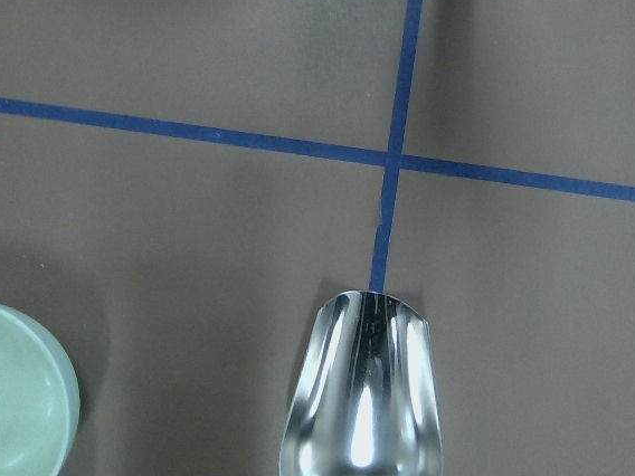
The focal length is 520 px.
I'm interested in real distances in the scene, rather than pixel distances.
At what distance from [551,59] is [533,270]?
14.7 cm

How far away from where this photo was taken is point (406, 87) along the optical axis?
351 mm

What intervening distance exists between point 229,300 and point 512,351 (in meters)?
0.194

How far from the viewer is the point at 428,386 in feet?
1.092

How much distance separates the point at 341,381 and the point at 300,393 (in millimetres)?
27

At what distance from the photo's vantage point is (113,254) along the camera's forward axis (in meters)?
0.347

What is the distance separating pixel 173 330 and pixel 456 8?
0.956ft

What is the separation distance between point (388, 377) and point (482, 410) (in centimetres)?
7.7

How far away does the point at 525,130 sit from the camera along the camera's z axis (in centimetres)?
35.1

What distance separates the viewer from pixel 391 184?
0.350 m

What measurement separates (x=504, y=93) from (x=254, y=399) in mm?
269

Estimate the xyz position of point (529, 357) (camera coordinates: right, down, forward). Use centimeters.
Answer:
(14.4, 8.1, 34.9)

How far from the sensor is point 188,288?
0.348 meters

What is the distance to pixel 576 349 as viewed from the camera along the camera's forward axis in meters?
0.349

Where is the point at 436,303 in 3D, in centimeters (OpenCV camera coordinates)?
(8.1, 4.4, 35.0)

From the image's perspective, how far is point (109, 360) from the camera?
0.347 metres

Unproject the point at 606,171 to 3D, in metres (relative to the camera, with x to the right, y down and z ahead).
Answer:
(0.199, -0.046, 0.351)

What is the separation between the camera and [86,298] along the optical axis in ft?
1.139
